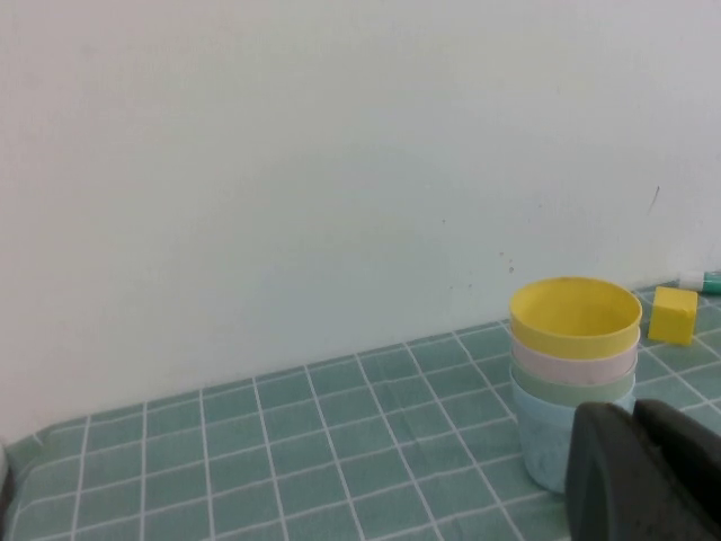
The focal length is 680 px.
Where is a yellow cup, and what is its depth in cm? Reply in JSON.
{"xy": [567, 318], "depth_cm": 46.6}
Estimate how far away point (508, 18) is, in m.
0.552
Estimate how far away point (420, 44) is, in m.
0.544
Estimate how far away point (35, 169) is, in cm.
51.2
